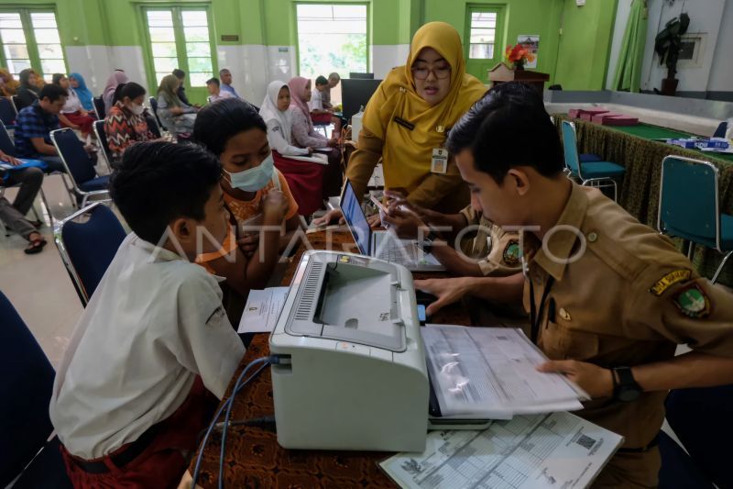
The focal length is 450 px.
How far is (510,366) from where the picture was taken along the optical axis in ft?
2.63

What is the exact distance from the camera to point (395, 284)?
2.84 feet

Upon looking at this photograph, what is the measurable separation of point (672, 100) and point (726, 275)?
2.62m

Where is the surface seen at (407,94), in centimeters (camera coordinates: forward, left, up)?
(176, -16, 59)

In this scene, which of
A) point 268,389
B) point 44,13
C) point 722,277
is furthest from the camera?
point 44,13

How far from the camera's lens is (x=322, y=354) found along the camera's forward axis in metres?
0.62

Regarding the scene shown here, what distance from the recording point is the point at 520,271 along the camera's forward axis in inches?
48.7

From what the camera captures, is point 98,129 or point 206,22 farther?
point 206,22

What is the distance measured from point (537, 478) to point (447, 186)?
3.97 ft

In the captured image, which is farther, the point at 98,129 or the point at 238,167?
the point at 98,129

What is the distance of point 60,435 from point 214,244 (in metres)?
0.50

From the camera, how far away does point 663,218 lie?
8.37 ft

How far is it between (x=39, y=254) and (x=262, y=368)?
133 inches

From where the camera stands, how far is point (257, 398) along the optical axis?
816mm

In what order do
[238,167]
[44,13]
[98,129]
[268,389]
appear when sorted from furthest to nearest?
[44,13] → [98,129] → [238,167] → [268,389]

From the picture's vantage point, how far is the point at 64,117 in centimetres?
615

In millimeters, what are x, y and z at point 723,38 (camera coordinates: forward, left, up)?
(5180, -4153, 2399)

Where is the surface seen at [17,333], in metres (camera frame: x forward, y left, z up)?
(1.00, 0.78, -0.20)

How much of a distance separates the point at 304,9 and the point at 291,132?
573cm

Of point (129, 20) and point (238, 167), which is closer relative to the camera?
point (238, 167)

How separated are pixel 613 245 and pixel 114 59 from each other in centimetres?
1042

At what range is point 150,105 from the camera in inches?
281

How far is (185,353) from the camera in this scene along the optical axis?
0.88m
